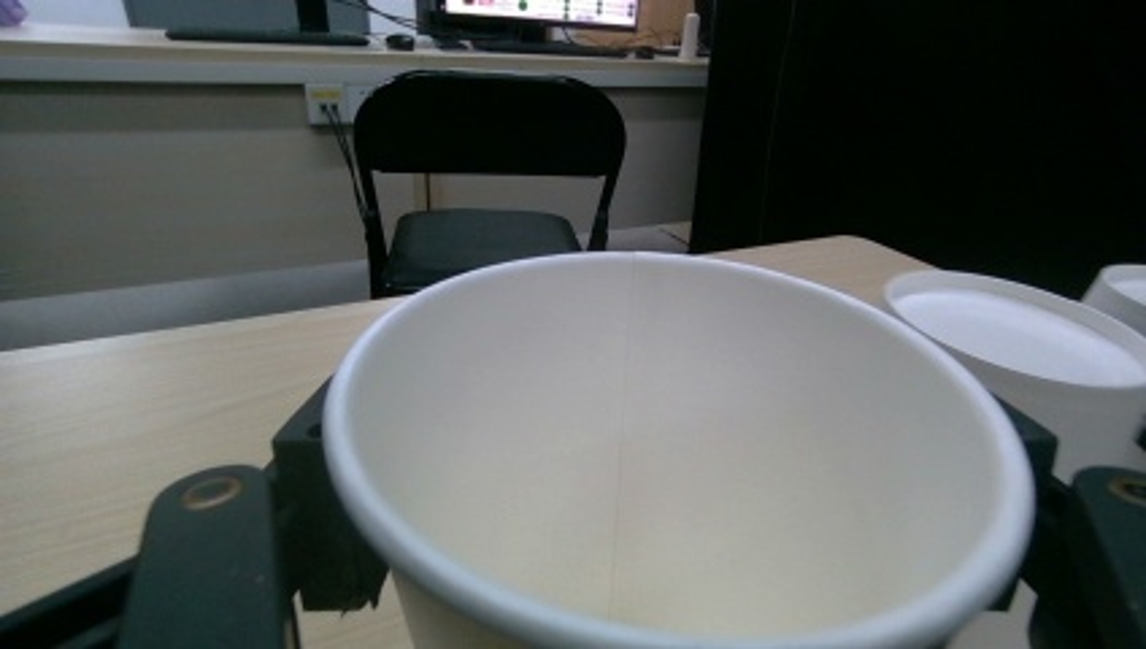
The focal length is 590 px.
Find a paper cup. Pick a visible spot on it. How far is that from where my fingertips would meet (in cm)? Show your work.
Where the fingertips would meet: pixel (623, 363), depth ~ 11.4 cm
Paper cup: pixel (677, 458), depth ~ 10.9 cm
Forward = object depth - fingertip depth = 10.9 - 11.4 = -0.5 cm
Right of the fingertips ~ 1.0 cm
Down from the fingertips ~ 1.7 cm
Straight-line distance = sqrt(forward**2 + right**2 + down**2) = sqrt((-0.5)**2 + 1.0**2 + 1.7**2) = 2.0 cm
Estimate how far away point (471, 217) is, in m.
1.323
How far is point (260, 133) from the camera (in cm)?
126.3
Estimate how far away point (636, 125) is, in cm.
163.8
